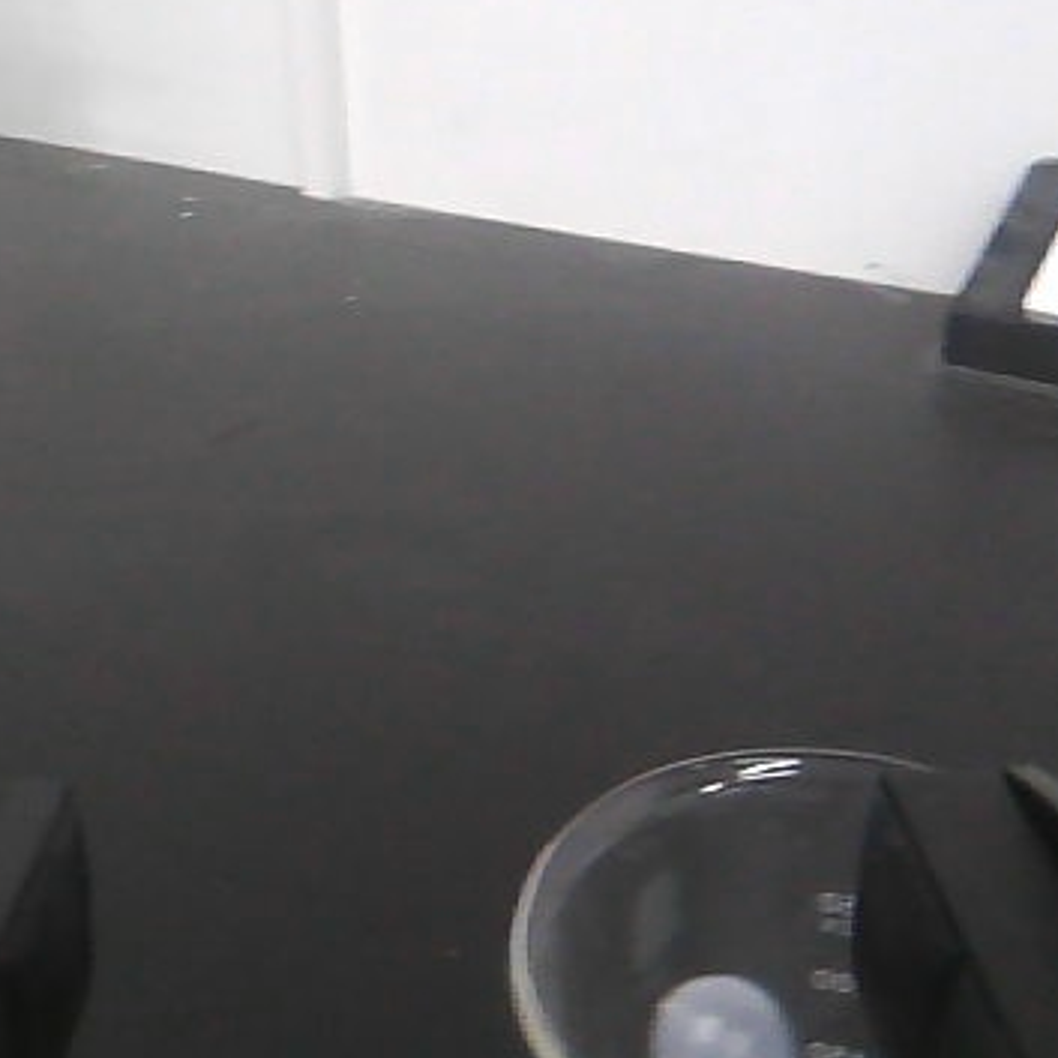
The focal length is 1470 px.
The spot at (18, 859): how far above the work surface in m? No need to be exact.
0.15

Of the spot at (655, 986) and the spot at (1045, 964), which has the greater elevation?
spot at (1045, 964)

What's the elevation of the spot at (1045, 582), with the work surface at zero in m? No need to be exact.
0.00

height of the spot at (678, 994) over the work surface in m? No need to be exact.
0.06

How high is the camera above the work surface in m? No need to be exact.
0.21

